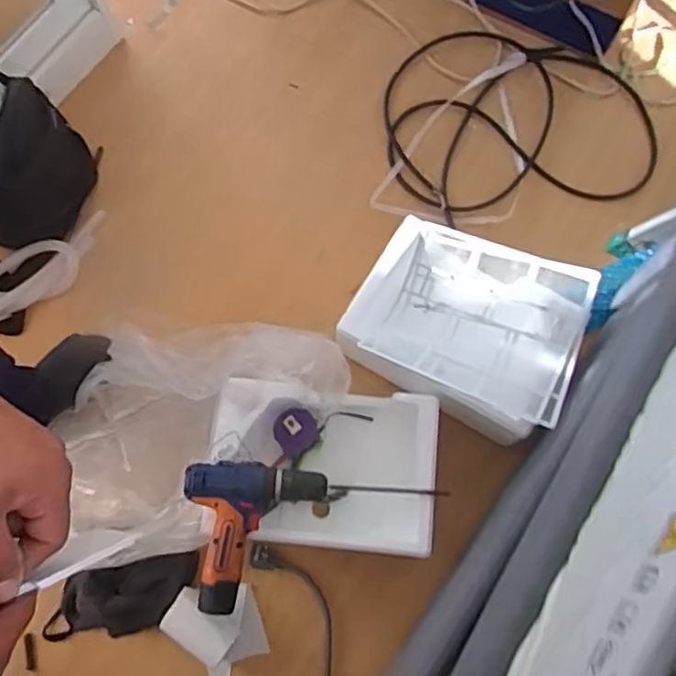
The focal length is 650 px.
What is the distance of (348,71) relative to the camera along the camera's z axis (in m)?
1.295

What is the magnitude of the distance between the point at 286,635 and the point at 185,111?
0.977 m

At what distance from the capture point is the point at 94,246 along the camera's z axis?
1.163 meters

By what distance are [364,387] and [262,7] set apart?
83.7 centimetres

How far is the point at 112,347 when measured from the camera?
105.7 cm

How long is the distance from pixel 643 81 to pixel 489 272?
60.6 cm

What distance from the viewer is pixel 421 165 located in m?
1.214

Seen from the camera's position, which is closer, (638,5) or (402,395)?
(402,395)

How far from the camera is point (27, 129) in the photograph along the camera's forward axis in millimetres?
1072

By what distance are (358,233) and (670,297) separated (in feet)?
1.739

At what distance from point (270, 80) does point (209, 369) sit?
63.3 cm

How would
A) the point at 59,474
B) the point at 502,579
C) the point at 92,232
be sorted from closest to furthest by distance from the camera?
the point at 59,474
the point at 502,579
the point at 92,232

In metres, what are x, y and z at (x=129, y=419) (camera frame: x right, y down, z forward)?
(-0.335, 0.131, 1.042)

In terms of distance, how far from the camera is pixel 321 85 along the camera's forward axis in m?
1.294

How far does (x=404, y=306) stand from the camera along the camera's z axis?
1.060 meters

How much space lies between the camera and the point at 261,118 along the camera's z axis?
126.9cm

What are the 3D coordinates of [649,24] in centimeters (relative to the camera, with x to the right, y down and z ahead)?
(65.0, -65.3, 133.8)

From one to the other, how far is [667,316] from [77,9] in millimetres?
1110

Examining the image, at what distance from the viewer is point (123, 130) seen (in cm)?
126.5

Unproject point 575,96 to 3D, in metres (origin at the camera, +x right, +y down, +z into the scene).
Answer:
(0.471, -0.478, 1.274)

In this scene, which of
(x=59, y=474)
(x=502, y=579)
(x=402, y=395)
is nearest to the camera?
(x=59, y=474)

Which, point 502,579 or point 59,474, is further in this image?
point 502,579

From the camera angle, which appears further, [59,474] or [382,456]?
[382,456]
